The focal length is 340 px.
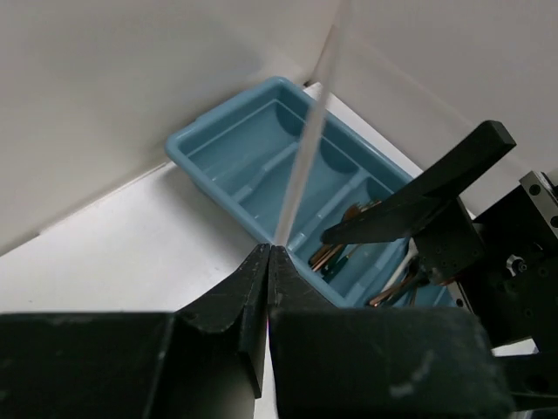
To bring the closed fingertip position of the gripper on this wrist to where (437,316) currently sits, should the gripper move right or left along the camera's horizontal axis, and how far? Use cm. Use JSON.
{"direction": "right", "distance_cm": 2.1}

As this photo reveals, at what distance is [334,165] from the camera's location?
67.8 cm

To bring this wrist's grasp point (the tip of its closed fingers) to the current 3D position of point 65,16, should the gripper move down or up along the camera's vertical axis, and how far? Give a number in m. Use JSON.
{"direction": "up", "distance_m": 0.202}

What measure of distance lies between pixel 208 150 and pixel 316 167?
213 mm

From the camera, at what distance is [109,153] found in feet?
1.636

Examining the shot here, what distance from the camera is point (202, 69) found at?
0.518 m

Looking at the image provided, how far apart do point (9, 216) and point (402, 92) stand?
2.352 ft

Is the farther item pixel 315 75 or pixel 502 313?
pixel 315 75

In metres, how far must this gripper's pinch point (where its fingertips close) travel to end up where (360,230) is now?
0.093

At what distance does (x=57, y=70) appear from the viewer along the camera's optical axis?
1.141ft

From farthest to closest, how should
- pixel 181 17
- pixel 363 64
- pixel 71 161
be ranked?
pixel 363 64
pixel 71 161
pixel 181 17

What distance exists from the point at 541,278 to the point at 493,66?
0.553 m

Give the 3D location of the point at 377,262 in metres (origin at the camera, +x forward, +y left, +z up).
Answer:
(0.535, -0.151, -0.075)

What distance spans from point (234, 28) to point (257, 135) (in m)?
0.205

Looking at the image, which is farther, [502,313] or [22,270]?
[22,270]

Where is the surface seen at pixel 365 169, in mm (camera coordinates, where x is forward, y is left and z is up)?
(645, -159, 84)

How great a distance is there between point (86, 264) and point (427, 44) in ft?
2.267

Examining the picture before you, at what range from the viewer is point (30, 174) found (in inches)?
16.43

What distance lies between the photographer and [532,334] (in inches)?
6.83

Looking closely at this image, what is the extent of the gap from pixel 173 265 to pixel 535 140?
663 mm

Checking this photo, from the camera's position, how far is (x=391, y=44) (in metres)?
0.669

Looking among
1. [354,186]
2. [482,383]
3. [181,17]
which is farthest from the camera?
[354,186]

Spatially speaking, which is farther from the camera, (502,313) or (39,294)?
(39,294)

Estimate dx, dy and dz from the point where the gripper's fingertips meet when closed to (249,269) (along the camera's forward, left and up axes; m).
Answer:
(-0.038, 0.004, -0.002)

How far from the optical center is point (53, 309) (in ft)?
1.497

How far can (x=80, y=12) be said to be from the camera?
0.324 meters

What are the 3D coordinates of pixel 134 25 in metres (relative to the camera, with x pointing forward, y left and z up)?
(0.377, 0.164, 0.210)
